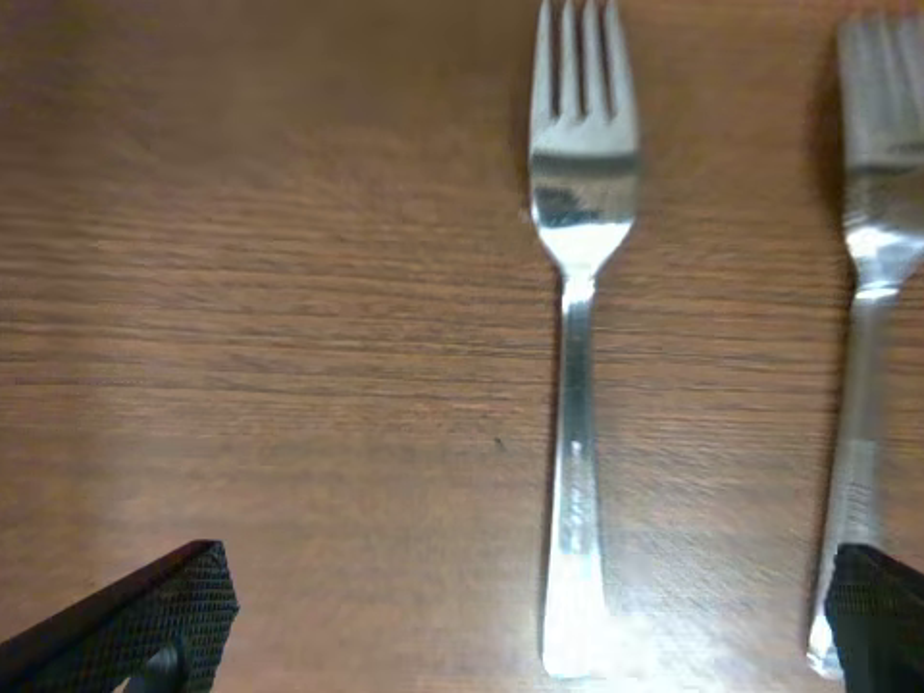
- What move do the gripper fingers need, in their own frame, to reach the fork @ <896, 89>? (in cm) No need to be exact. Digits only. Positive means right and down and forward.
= 10, -6, 10
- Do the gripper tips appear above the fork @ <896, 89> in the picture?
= no
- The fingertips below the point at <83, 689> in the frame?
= no
